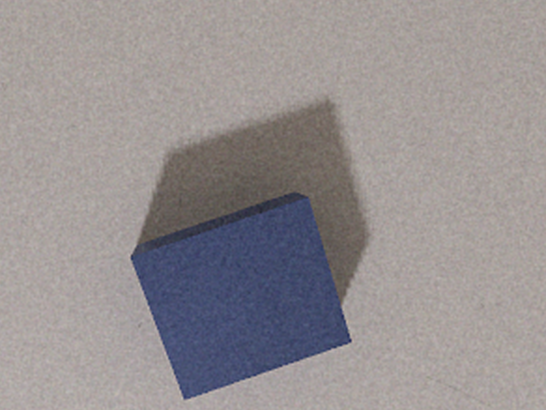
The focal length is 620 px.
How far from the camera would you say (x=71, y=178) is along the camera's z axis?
187 millimetres

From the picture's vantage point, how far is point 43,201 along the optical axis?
0.611 ft

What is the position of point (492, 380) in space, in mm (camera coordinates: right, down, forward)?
(76, 61, 212)

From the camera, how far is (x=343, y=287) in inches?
7.93

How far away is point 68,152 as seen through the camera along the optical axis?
0.19 m

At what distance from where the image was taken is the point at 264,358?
17.7cm

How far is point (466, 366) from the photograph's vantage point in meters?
0.21

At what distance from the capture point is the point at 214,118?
0.627 feet

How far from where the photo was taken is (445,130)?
0.20 m
